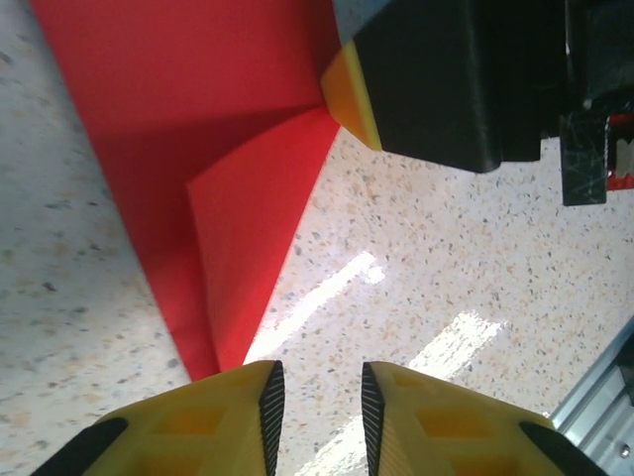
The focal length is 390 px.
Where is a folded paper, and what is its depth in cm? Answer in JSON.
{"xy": [199, 130], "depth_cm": 13.4}
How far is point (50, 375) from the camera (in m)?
0.125
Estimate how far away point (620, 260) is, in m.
0.258
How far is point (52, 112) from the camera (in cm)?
11.6
